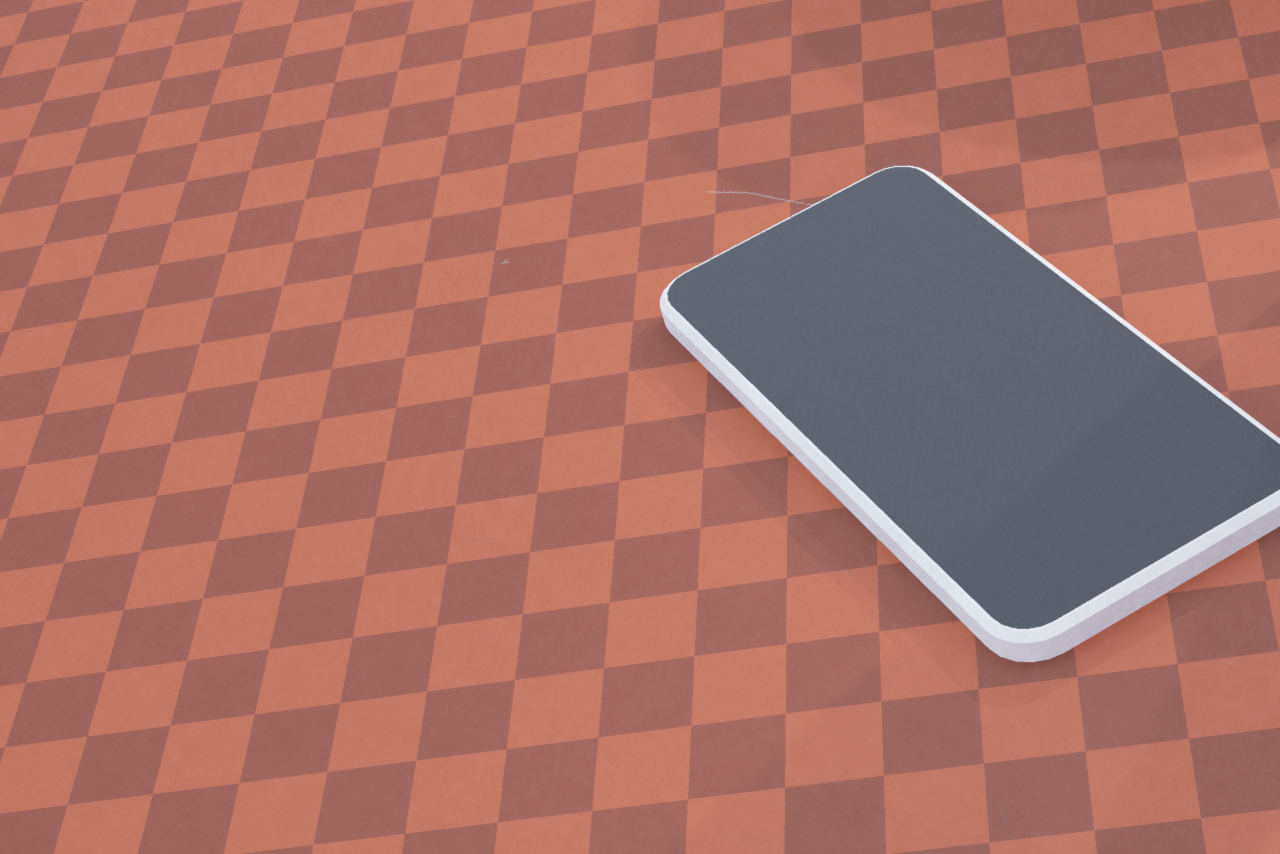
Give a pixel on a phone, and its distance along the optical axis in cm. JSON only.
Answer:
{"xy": [979, 410], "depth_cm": 50.2}

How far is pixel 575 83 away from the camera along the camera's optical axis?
0.647 m

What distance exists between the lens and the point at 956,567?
471mm

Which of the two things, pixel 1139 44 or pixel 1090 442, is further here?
pixel 1139 44

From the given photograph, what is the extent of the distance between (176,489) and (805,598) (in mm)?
155

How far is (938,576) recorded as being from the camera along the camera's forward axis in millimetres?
471

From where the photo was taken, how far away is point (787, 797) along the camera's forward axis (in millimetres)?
449

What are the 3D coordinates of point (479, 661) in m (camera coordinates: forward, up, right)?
(0.495, -0.046, -0.032)

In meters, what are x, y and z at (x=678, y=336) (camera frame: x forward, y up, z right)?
(0.552, 0.020, 0.008)

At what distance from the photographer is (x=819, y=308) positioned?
0.539 m

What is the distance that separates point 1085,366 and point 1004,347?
0.018 metres

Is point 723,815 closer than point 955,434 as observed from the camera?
Yes

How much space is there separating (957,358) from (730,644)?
3.19 inches

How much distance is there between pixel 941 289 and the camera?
0.534 meters

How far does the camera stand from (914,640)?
1.544 feet

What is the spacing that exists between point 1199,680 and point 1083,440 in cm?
6.1

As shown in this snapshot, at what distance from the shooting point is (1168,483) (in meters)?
0.474

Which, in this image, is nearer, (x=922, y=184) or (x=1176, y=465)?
(x=1176, y=465)
